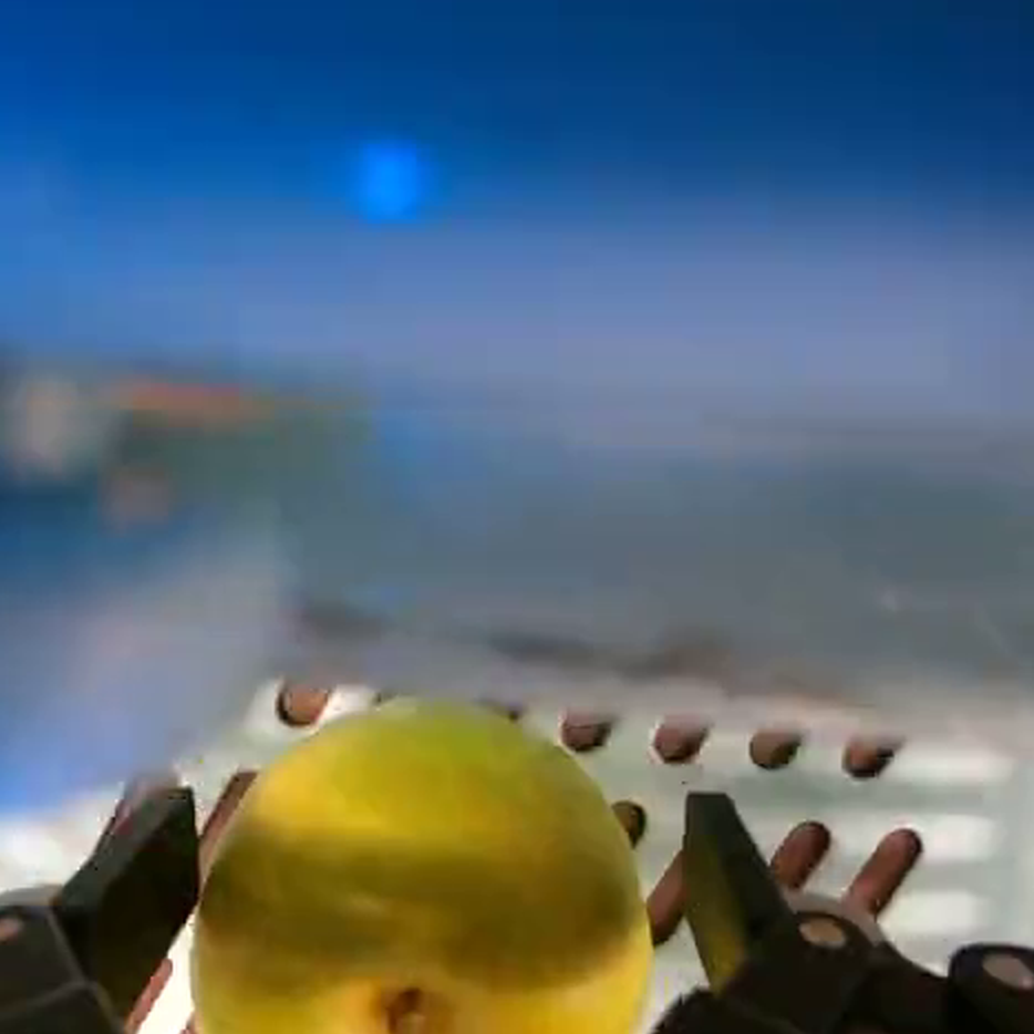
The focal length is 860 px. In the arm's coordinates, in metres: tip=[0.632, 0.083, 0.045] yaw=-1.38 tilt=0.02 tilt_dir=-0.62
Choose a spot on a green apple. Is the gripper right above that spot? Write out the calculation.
Green apple: at (419, 884)
Where the gripper would land: (445, 806)
Offset right in the image ≈ -0.002 m
Offset up in the image ≈ 0.002 m
Image right, in the arm's axes = (cos(yaw), sin(yaw)) = (cos(-1.38), sin(-1.38)) = (0.190, -0.982)
Image up, in the arm's axes = (-sin(yaw), cos(yaw)) = (0.982, 0.190)
Move = offset right × image right + offset up × image up = -0.002 × (0.190, -0.982) + 0.002 × (0.982, 0.190) = (0.002, 0.002) m
New position = tip + move = (0.632, 0.083) + (0.002, 0.002) = (0.634, 0.085) m
Distance to move = √(0.002² + 0.002²) = 0.003 m
Lined up (within 0.02 m)? 0.003 < 0.02, so yes
